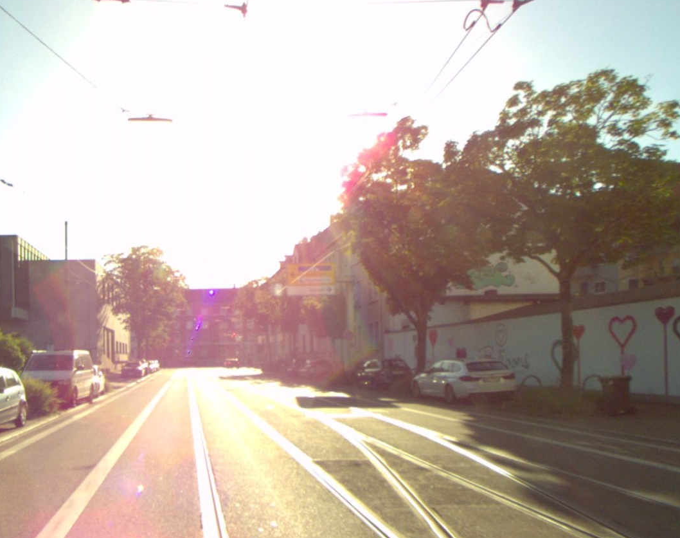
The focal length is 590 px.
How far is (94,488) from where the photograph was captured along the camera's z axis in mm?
6764

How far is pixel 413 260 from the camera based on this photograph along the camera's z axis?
24.0 meters

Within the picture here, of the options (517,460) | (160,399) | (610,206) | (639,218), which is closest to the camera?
(517,460)

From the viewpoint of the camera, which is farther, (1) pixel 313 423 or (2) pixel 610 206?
(2) pixel 610 206

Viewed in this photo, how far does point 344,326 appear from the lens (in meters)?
38.6

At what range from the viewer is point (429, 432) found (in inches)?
504

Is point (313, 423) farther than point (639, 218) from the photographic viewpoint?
No

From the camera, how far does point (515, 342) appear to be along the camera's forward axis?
24.1 m

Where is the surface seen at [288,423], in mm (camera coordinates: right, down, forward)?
(-1316, 3673, 13813)

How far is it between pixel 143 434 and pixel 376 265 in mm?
14981

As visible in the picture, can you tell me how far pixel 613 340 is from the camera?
19293 millimetres

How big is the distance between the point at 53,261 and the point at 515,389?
49073 millimetres

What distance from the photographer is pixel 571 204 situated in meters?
17.6

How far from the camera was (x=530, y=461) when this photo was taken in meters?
9.73

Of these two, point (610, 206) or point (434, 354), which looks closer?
point (610, 206)

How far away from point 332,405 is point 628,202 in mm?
9382

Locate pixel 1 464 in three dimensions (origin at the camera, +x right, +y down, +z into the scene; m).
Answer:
(-5.44, 3.09, 8.12)

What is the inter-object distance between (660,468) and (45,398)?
1389 cm

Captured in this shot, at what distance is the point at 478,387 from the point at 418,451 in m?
9.57

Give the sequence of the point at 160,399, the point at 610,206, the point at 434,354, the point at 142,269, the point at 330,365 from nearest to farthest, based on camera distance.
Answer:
the point at 610,206 → the point at 160,399 → the point at 434,354 → the point at 330,365 → the point at 142,269

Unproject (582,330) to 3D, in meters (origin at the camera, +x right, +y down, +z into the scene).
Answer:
(7.02, 2.06, 20.61)

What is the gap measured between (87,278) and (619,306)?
4902 centimetres

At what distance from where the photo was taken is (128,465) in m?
8.28
